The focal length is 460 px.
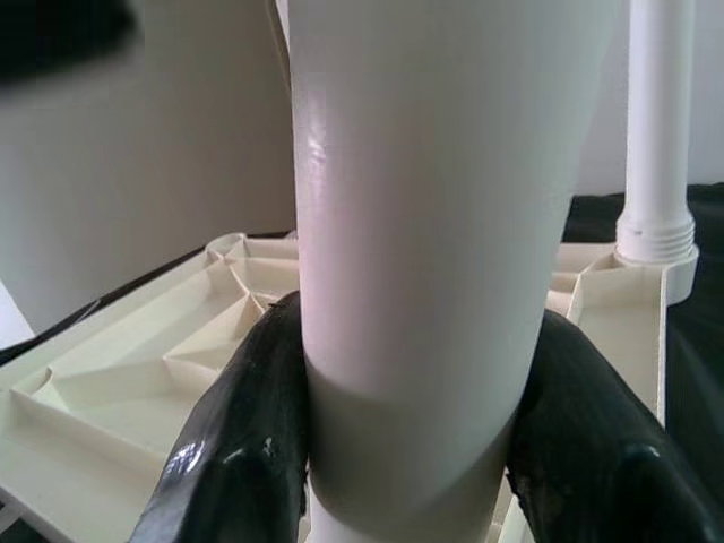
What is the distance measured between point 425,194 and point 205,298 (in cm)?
40.6

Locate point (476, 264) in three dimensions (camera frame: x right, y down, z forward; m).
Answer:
(0.014, 0.000, 0.056)

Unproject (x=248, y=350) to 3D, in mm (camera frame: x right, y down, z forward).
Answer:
(-17, 13, 69)

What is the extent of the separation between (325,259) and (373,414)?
0.023 m

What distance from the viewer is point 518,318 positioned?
61 mm

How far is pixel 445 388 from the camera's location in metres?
0.060

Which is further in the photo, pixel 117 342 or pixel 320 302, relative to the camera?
pixel 117 342

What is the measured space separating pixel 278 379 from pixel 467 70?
0.153 feet

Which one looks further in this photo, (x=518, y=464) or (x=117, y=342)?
(x=117, y=342)

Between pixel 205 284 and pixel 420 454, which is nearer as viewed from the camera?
pixel 420 454

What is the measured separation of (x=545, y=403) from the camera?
0.063m

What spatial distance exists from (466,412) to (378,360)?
0.015 m

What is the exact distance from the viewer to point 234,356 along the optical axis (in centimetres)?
7.0

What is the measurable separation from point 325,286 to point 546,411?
1.37 inches

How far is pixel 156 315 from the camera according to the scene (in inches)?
15.60

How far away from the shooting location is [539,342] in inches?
2.75

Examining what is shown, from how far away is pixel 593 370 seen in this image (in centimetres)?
6.4

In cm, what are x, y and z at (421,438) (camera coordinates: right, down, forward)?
(0.8, 2.4, 6.3)

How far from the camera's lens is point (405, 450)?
6.5 cm

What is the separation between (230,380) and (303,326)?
13mm

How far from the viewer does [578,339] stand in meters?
0.070
